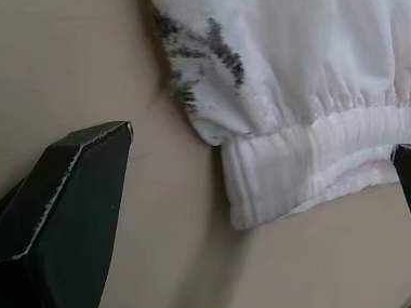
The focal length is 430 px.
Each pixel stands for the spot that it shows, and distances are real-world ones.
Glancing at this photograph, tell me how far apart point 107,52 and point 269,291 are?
9.8 cm

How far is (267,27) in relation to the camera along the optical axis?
11.0cm

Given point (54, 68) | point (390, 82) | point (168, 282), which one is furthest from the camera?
point (390, 82)

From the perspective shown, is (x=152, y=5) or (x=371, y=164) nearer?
(x=152, y=5)

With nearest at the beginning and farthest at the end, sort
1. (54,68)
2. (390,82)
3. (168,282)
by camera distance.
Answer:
(54,68), (168,282), (390,82)

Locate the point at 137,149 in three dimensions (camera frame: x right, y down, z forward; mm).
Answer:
(-16, -1, 104)

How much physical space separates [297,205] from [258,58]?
0.159ft

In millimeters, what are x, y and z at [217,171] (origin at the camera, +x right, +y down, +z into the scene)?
(4, 5, 126)

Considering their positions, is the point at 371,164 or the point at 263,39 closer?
the point at 263,39

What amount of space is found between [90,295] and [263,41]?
7.3cm

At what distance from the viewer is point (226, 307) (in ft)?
0.438

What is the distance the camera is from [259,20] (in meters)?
0.110

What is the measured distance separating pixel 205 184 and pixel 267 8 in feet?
0.169

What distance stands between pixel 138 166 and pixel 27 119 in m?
0.029

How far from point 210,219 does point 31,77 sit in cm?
6.4

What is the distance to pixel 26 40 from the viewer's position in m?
0.083

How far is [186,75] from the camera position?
10.2cm

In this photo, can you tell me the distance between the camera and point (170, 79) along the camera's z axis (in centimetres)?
10.6

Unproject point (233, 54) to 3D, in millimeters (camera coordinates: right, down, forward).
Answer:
(7, -24, 101)

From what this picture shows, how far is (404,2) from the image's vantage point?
15.4 cm

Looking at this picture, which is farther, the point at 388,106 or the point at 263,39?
the point at 388,106

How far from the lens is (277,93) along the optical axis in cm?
11.7

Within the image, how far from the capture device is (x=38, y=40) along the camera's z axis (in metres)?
0.085
